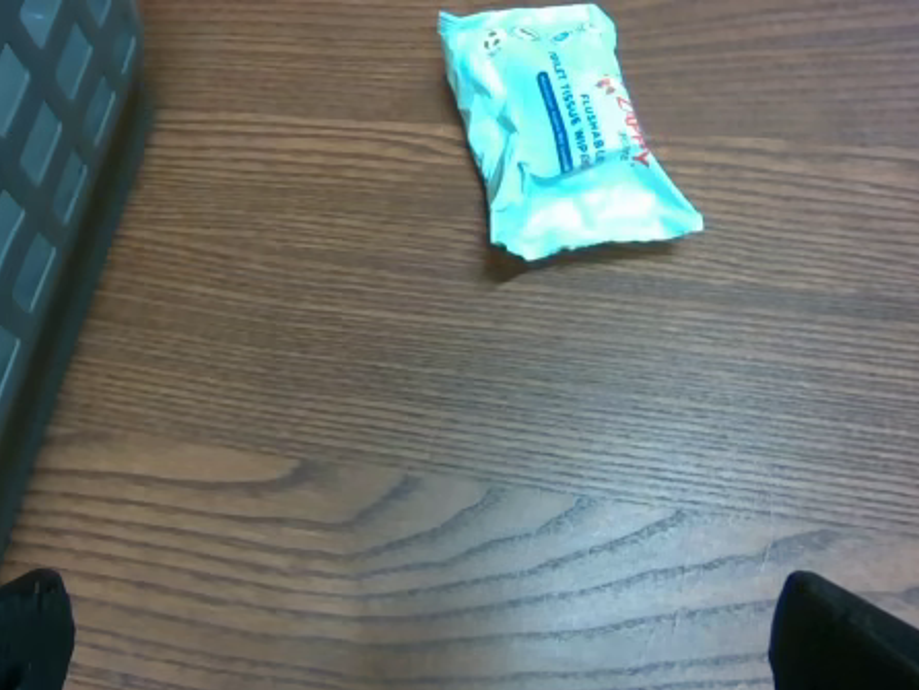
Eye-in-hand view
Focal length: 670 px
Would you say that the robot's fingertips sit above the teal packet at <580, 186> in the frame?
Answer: No.
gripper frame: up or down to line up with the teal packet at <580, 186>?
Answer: Up.
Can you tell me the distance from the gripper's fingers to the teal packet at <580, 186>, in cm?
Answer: 19.7 cm.
